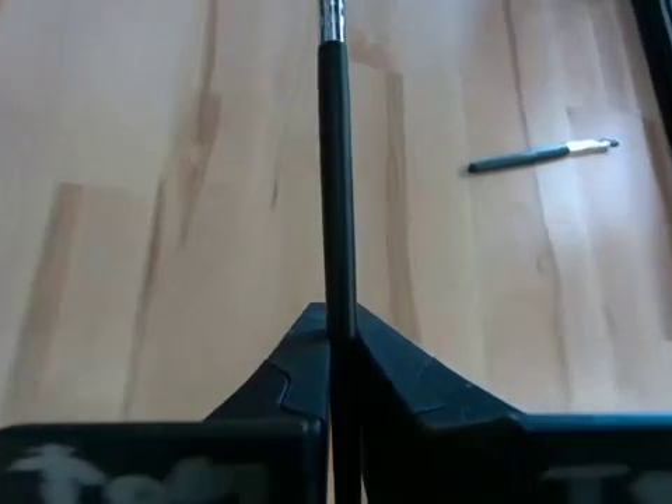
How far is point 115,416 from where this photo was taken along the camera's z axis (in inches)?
7.05

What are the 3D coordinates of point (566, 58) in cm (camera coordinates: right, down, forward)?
(17.4, -14.8, 35.9)

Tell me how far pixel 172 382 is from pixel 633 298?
0.286 metres

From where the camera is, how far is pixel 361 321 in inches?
3.67

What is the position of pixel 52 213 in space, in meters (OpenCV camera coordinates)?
(-0.125, -0.017, 0.191)

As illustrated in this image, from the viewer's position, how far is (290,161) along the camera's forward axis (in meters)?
0.243

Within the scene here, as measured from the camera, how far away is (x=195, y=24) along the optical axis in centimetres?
24.7

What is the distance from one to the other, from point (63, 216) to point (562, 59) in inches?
14.12

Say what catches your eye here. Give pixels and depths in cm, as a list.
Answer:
- dark handle (336, 303): 9.2 cm

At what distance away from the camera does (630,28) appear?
404 mm

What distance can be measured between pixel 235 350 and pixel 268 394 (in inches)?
5.80

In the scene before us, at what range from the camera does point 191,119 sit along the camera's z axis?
0.752ft

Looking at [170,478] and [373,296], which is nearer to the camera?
[170,478]

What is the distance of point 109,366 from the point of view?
0.183 m

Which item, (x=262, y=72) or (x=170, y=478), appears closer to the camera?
(x=170, y=478)

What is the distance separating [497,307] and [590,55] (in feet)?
0.785

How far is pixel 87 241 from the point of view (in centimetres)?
19.4

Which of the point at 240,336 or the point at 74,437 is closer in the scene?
the point at 74,437
